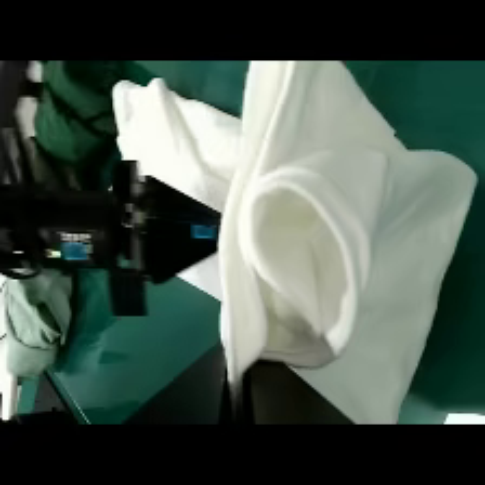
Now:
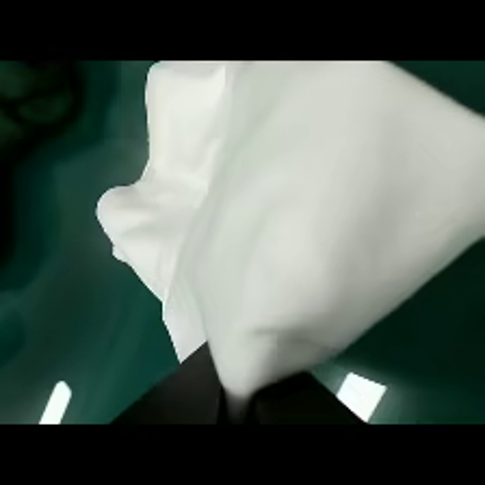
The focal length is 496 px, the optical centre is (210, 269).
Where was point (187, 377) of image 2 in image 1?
on the gripper
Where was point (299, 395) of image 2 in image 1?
on the gripper
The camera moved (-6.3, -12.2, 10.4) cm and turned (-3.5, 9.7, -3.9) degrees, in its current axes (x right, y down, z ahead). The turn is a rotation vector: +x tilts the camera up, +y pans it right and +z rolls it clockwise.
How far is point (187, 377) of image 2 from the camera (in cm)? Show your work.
In image 1: it moves with the camera, so can't triangulate
Estimated depth ~ 13.5 cm
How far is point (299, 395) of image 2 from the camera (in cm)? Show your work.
In image 1: it moves with the camera, so can't triangulate
Estimated depth ~ 12.2 cm
